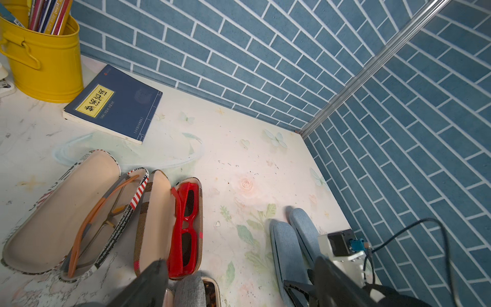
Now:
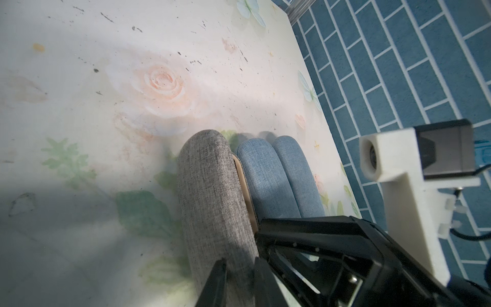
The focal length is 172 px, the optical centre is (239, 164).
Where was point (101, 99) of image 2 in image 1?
[230, 192]
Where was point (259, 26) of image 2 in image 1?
[284, 148]
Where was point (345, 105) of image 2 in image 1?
[347, 187]
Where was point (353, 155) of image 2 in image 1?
[359, 221]
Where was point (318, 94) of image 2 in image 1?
[327, 180]
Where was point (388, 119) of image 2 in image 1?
[378, 197]
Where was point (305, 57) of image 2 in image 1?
[315, 157]
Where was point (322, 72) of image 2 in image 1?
[328, 165]
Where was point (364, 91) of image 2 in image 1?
[358, 178]
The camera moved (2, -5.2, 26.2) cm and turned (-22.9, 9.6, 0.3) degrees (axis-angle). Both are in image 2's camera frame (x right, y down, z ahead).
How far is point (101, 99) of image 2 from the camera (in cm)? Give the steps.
Same point in image 1: (230, 192)
Lens distortion: small
Without the rotation = (230, 192) rotated by (22.9, -9.6, -0.3) degrees = (200, 122)
Parallax in x = 200 - 101 = 99 px
Pixels from centre = 200 - 239 = -39 px
Depth = (focal length * move right - pixels from centre * move ahead) / parallax = (172 * 2 - (-39) * 26.2) / 99 = (344 - (-1021.8)) / 99 = 1365.8 / 99 = 13.8 cm
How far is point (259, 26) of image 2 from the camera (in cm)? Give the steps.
Same point in image 1: (284, 148)
Lens distortion: small, but non-square pixels can throw off triangulation
Depth ~ 36.7 cm
